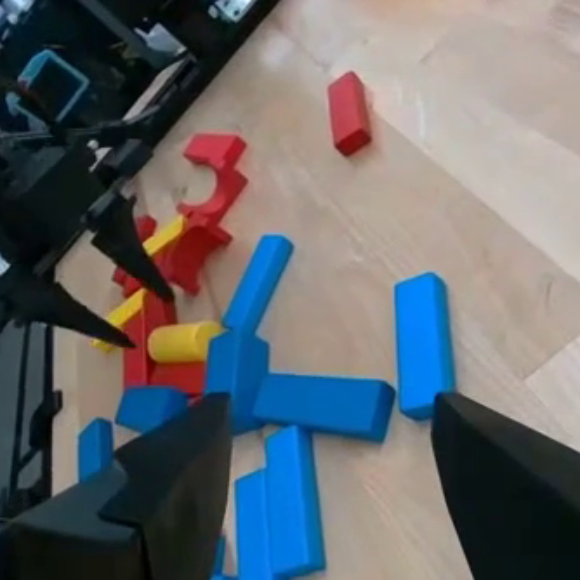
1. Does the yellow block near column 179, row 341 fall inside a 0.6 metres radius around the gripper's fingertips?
yep
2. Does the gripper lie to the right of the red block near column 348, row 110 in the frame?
nope
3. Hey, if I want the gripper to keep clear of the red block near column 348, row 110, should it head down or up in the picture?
down
